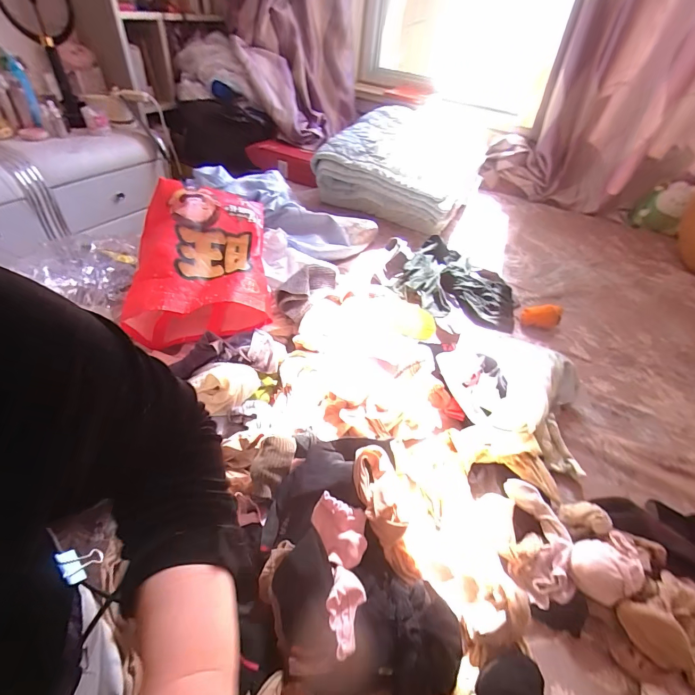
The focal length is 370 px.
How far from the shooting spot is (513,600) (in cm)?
42.0

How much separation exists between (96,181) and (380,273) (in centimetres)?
111.4

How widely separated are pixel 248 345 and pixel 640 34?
145.8 cm

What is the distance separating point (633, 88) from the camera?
3.999ft

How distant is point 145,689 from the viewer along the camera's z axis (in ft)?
0.630

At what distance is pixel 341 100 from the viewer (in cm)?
174.3

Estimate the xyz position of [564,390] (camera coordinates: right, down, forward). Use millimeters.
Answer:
(397, 78, 681)

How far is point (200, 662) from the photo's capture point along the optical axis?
20.6 cm

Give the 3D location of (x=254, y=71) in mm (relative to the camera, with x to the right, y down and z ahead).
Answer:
(-346, -1025, 1381)

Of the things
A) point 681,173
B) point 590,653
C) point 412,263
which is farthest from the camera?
point 681,173

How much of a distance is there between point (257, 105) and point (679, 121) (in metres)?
1.422

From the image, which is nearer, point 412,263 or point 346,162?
point 412,263

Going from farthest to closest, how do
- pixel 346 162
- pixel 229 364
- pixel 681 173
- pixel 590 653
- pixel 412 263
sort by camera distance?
pixel 681 173 > pixel 346 162 > pixel 412 263 > pixel 229 364 > pixel 590 653

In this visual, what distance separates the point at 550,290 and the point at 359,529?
0.881 m

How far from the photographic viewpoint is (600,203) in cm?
140.8

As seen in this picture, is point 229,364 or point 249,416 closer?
point 249,416

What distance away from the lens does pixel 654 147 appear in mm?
1257

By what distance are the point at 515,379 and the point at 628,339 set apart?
1.527ft

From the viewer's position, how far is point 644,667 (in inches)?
17.00

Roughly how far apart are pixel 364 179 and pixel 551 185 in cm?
78.9

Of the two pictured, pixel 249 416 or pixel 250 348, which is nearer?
pixel 249 416

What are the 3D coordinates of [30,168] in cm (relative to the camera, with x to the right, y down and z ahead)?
(-97.3, -54.8, 114.4)

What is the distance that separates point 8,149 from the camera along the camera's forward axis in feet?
4.008
